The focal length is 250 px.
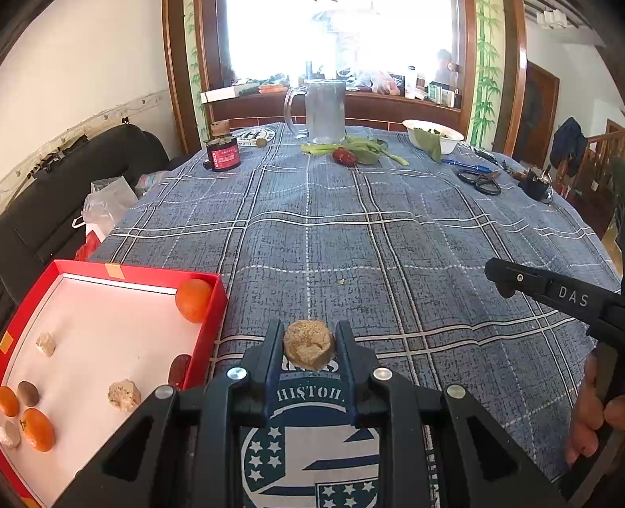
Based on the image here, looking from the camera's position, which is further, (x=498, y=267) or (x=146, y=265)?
(x=146, y=265)

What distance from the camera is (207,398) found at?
0.06 m

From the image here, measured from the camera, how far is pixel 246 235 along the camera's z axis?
25.3cm

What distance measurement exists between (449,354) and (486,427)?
0.385ft

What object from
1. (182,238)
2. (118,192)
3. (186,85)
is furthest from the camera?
(186,85)

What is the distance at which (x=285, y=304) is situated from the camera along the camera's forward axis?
18.6 cm

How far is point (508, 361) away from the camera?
0.435 feet

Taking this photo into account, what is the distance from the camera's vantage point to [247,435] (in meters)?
0.11

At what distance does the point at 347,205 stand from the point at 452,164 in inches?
11.99

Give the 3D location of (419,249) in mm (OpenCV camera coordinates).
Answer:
(108, -6, 234)

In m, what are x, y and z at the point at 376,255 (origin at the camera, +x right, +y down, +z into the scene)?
(0.060, 0.001, 0.229)

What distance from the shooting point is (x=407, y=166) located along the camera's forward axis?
15.91 inches

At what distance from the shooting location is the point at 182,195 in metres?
0.34

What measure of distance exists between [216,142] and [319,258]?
0.998 ft

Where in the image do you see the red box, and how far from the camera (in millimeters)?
(216, 309), 163 millimeters

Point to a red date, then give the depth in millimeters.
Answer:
[179,370], 125 millimeters

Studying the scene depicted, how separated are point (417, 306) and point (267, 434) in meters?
0.14

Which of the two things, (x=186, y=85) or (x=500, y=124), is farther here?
(x=186, y=85)

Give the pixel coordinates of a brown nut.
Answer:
[27,393]

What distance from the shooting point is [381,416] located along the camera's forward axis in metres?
0.06
